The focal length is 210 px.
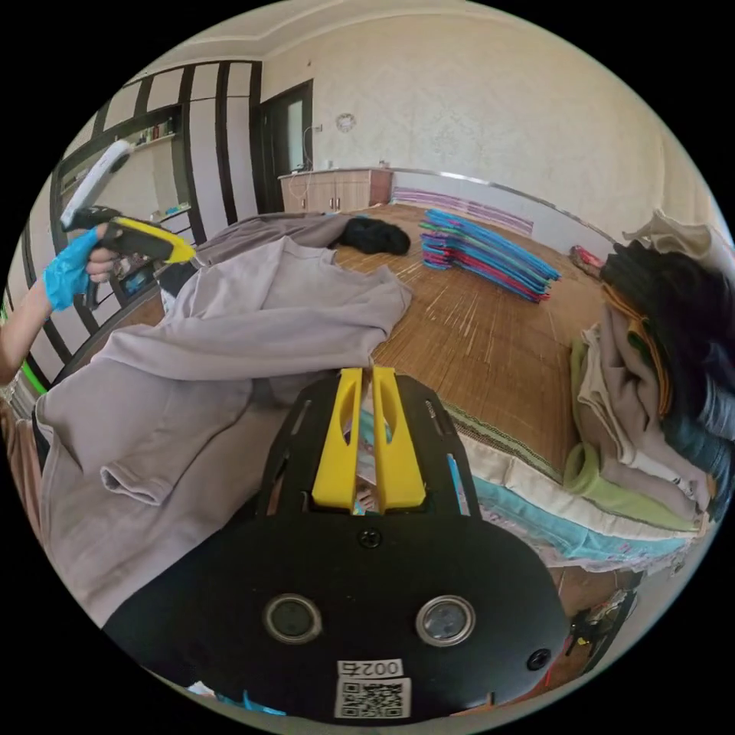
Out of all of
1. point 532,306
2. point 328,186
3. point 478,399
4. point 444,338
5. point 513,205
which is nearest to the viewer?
point 478,399

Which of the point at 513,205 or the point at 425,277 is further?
the point at 513,205

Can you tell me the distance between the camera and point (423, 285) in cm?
73.5

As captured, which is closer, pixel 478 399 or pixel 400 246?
pixel 478 399

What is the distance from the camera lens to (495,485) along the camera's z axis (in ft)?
0.987

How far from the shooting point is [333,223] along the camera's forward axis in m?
0.989

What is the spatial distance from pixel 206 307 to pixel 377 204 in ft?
10.781

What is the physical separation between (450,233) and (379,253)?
0.352 meters

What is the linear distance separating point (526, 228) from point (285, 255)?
3453mm

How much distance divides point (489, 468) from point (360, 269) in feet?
2.620

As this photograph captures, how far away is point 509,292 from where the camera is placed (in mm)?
802

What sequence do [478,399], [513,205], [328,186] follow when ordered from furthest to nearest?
[328,186]
[513,205]
[478,399]

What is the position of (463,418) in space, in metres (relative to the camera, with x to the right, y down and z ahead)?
(0.180, 0.089, 0.380)

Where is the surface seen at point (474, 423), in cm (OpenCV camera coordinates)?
(20.1, 9.8, 37.4)

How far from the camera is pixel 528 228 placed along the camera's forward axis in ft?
7.184

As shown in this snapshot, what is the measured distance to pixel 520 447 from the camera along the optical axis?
339mm

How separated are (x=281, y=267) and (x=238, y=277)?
0.516 ft

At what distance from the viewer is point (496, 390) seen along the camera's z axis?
1.413 feet

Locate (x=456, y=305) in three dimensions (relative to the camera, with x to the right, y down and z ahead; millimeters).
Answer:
(293, -223, 664)

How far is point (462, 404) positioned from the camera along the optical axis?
0.401m

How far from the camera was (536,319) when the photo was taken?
2.211 ft

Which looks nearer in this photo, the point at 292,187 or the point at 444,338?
the point at 444,338

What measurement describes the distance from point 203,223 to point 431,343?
5.683 meters
